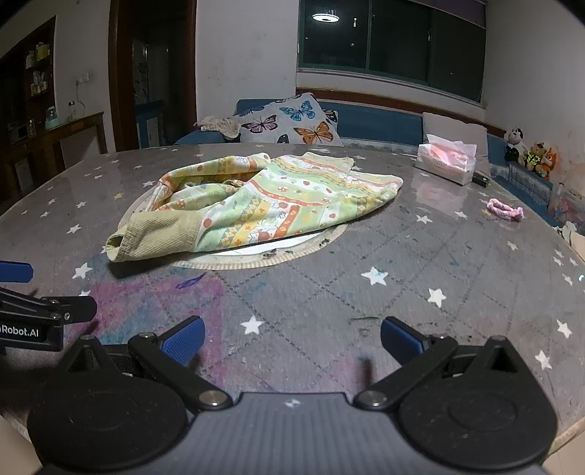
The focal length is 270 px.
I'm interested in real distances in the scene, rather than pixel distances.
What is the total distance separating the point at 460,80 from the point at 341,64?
133.4 centimetres

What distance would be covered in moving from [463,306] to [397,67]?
2.88 meters

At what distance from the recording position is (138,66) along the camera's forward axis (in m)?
2.69

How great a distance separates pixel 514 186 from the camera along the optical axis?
1.60 m

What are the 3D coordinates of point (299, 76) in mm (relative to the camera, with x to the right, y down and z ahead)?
(66, -1586, 2074)

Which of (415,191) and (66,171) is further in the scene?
(66,171)

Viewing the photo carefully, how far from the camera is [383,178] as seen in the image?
1.399 ft

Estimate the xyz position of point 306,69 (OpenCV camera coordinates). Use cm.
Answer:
(12.7, -167.4, 206.6)

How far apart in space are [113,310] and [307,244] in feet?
0.64

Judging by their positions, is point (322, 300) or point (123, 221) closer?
point (322, 300)

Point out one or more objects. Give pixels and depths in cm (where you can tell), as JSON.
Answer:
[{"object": "pink hair band", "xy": [505, 210]}, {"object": "tissue box", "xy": [446, 163], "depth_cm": 48.2}]

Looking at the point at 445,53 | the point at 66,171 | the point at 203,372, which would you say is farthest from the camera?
the point at 445,53

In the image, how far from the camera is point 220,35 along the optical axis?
151.4cm

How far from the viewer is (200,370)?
154 mm

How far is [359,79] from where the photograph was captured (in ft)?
6.79

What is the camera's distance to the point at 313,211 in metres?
0.32

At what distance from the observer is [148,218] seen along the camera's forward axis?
8.53 inches

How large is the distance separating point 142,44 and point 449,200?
4.37 meters
